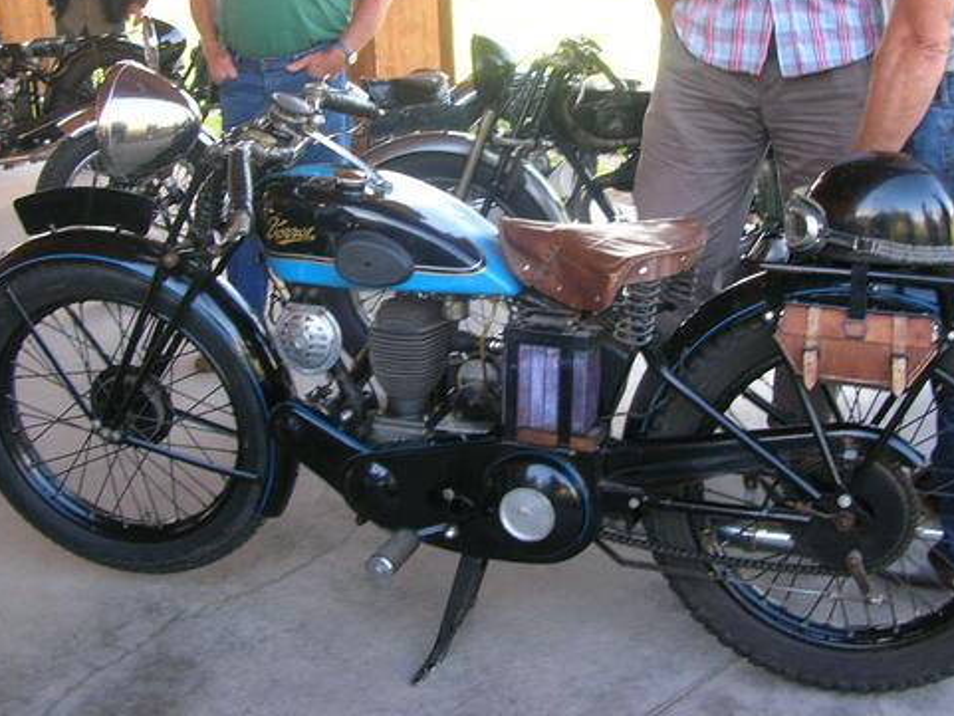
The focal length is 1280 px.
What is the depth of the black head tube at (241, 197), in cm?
228.5
